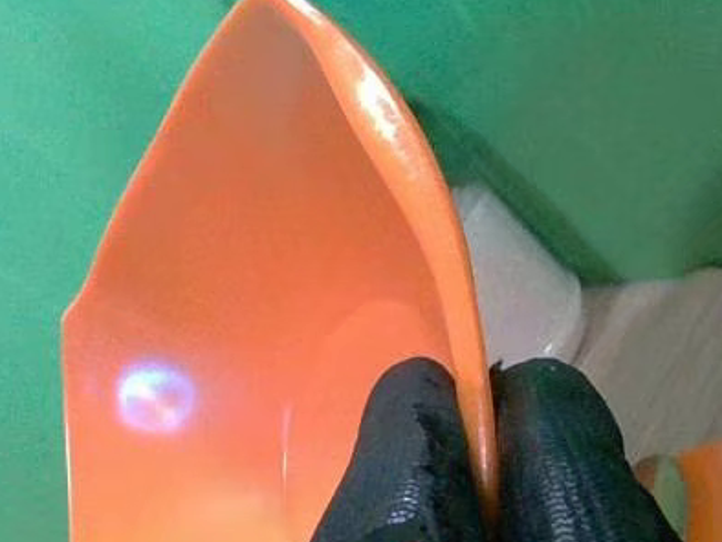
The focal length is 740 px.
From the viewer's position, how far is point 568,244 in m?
0.363

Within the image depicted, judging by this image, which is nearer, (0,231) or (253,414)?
(253,414)

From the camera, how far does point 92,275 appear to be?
0.216 m

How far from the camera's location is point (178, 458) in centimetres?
22.1

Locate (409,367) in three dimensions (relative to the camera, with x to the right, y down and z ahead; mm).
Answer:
(6, 11, 86)

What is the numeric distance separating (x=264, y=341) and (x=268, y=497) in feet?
0.149

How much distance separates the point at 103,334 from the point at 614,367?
0.237m

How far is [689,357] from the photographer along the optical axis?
310 millimetres

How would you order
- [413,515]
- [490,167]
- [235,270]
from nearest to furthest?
[413,515] < [235,270] < [490,167]

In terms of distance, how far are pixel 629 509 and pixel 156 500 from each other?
18.5 cm

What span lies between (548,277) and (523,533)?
0.323 meters

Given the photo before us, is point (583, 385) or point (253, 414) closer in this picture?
point (583, 385)

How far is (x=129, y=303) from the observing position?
8.47 inches

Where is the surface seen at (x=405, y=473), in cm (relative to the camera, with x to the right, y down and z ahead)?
(0.4, 1.9, 6.8)

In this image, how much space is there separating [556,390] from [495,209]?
0.299 metres

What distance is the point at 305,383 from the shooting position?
0.644 ft

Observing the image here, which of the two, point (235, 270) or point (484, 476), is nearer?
point (484, 476)

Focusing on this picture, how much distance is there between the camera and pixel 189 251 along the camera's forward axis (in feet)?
0.646

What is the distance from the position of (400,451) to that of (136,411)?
0.561 ft

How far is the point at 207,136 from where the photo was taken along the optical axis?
0.164 meters

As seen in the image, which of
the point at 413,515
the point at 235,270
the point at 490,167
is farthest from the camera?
the point at 490,167

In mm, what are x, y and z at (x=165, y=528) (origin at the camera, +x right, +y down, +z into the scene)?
(-57, 76, 218)

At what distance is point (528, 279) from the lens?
0.370 m
